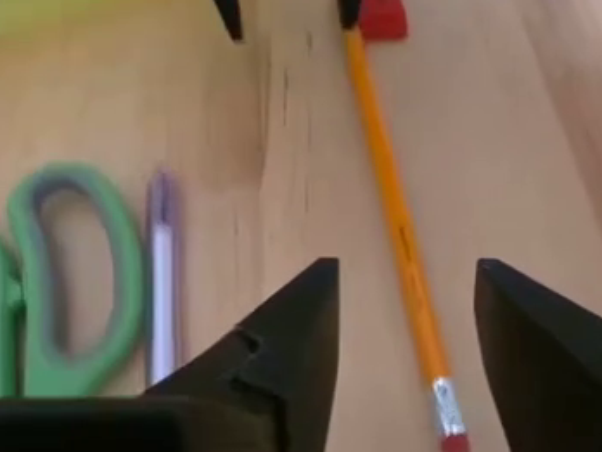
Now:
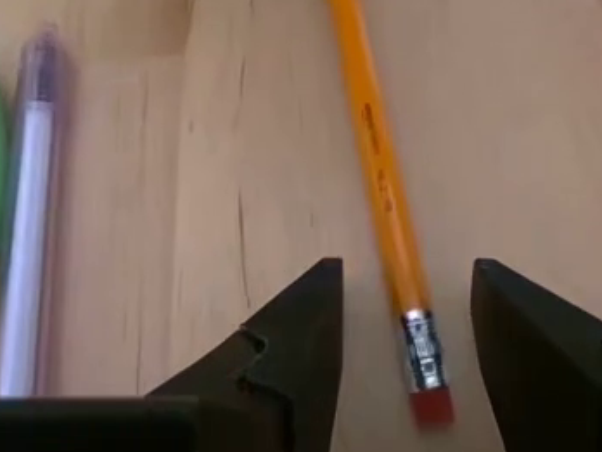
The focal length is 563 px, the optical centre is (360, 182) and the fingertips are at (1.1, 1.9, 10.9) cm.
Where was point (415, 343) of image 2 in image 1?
[442, 403]
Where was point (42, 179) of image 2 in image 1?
[169, 283]
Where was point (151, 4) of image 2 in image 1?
[234, 146]
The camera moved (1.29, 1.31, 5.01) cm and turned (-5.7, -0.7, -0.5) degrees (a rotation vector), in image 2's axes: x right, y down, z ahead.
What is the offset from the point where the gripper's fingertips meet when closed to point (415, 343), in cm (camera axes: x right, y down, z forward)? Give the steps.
Match in image 1: (442, 403)
Lens distortion: small
With the camera's turn undone = (442, 403) rotated by (5.7, 0.7, 0.5) degrees = (445, 342)
Parallax in x = 445 − 415 = 30 px
Pixels from centre = 445 − 360 = 85 px
Depth = (focal length × move right − pixels from centre × move ahead) / parallax = (563 × 1.29 − 85 × 5.01) / 30 = (726.27 − 425.85) / 30 = 300.42 / 30 = 10.0 cm
Right of the camera = (x − centre x) × depth / focal length = (415 − 360) × 10.0 / 563 = 1.0 cm
Down from the camera = (y − centre y) × depth / focal length = (343 − 182) × 10.0 / 563 = 2.9 cm
Offset = (right, down, depth) − fingertips = (1.0, 2.9, 10.0) − (1.1, 1.9, 10.9) = (-0.1, 1.0, -0.9) cm
Between the fingers? yes
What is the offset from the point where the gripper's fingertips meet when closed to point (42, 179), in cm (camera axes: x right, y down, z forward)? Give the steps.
Match in image 1: (169, 283)
Lens distortion: small
With the camera's turn undone = (169, 283) rotated by (5.7, 0.7, 0.5) degrees = (178, 224)
Parallax in x = 178 − 42 = 136 px
Pixels from centre = 178 − 360 = -182 px
Depth = (focal length × move right − pixels from centre × move ahead) / parallax = (563 × 1.29 − (-182) × 5.01) / 136 = (726.27 − (-911.82)) / 136 = 1638.09 / 136 = 12.0 cm
Right of the camera = (x − centre x) × depth / focal length = (42 − 360) × 12.0 / 563 = -6.8 cm
Down from the camera = (y − centre y) × depth / focal length = (179 − 182) × 12.0 / 563 = -0.1 cm
Offset = (right, down, depth) − fingertips = (-6.8, -0.1, 12.0) − (1.1, 1.9, 10.9) = (-7.9, -2.0, 1.1) cm
Between the fingers? no
